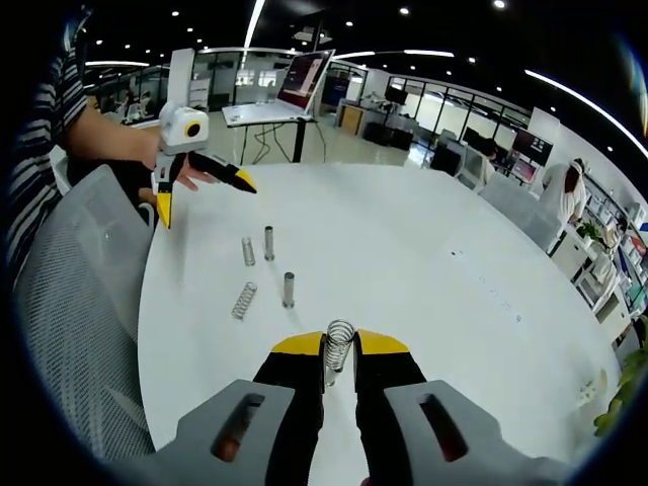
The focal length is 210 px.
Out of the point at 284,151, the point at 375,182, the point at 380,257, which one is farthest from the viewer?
the point at 284,151

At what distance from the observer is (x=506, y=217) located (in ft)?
2.502

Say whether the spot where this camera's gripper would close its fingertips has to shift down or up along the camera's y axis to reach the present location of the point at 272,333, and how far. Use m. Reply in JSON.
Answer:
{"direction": "down", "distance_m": 0.049}

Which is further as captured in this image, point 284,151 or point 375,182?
point 284,151

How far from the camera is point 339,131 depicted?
15.540 feet

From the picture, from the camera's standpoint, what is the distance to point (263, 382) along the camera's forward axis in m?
0.061

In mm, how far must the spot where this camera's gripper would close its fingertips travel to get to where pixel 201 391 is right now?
173

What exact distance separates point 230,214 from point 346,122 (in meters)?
5.155

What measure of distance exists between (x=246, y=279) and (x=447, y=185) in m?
0.889

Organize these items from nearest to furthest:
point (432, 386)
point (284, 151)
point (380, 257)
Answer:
point (432, 386)
point (380, 257)
point (284, 151)

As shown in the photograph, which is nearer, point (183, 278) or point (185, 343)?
point (185, 343)

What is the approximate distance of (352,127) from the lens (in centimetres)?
464.6

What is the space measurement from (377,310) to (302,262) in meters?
0.135

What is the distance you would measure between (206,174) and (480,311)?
546 millimetres

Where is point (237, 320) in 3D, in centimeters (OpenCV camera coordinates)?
(-11.7, 9.9, 23.2)

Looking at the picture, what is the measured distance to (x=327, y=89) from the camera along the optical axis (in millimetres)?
4699

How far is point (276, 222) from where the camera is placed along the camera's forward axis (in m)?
0.401

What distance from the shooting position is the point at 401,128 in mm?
4685

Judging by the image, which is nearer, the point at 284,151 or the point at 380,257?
the point at 380,257

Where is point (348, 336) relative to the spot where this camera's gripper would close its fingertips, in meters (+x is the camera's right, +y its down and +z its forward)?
(0.005, -0.006, -0.010)

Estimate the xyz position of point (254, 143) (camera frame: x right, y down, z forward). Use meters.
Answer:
(-1.242, -1.546, 3.027)

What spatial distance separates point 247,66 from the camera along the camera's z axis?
11.940 ft

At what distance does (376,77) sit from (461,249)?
6.408 metres

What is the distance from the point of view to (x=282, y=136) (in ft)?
10.995

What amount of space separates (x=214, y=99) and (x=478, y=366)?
237.96 inches

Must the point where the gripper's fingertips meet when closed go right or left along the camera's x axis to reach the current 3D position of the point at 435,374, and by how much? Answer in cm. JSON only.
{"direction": "right", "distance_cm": 12.9}

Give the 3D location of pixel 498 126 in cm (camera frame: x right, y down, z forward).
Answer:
(409.6, -280.7, 351.7)
